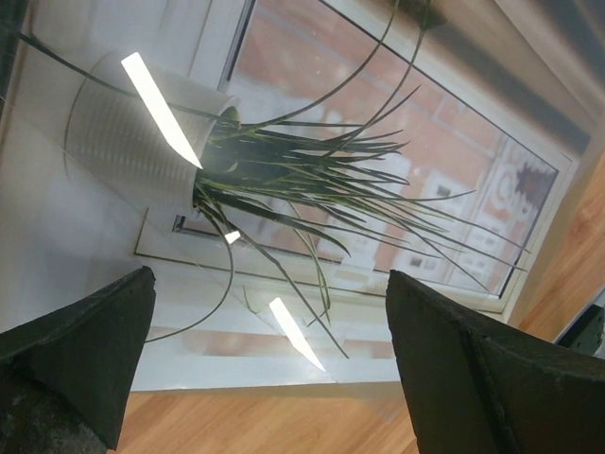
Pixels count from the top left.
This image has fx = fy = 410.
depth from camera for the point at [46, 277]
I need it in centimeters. About 12.7 cm
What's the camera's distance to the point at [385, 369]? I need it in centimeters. About 25.8 cm
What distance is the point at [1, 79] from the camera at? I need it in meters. About 0.105 m
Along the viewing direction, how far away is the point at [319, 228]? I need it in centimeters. About 18.9 cm
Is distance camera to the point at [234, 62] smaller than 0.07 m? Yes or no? No
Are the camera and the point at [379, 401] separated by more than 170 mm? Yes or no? Yes
